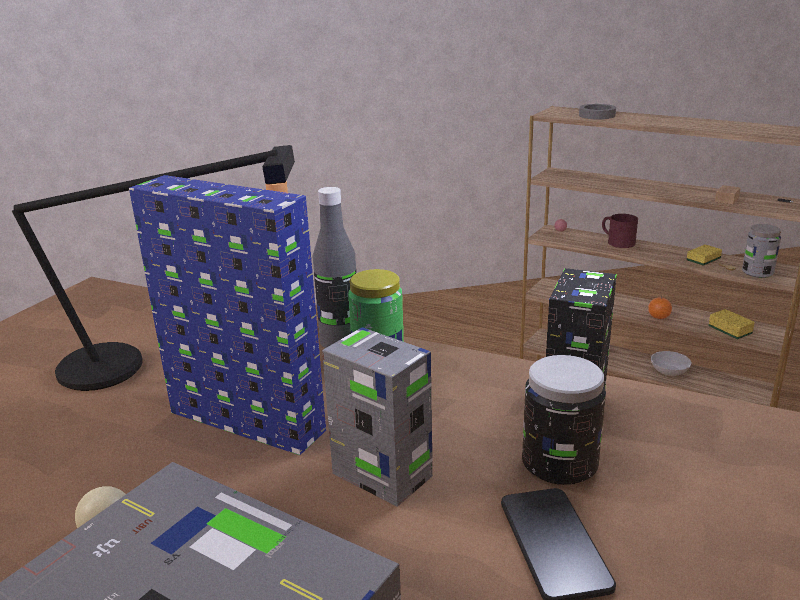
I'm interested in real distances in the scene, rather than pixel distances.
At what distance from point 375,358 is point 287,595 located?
238 mm

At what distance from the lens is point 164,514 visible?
0.71 meters

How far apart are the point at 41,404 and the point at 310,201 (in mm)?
2235

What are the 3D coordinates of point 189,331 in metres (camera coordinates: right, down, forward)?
(-0.245, 0.037, 0.882)

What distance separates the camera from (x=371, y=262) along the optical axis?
3.33 meters

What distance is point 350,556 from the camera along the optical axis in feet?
2.14

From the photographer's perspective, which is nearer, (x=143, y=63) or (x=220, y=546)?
(x=220, y=546)

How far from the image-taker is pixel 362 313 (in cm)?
99.7

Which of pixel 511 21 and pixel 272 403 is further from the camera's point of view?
pixel 511 21

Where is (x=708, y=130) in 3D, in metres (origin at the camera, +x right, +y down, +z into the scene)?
(0.804, -0.442, 1.976)

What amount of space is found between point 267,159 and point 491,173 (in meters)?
2.46

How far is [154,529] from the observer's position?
689mm

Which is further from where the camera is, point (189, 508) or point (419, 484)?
point (419, 484)

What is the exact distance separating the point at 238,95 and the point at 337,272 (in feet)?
6.85

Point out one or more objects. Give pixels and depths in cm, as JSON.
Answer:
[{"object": "box", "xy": [379, 413], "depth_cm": 75.2}]

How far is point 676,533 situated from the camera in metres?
0.74

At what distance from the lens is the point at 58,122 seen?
9.252 ft

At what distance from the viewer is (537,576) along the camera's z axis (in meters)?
0.69
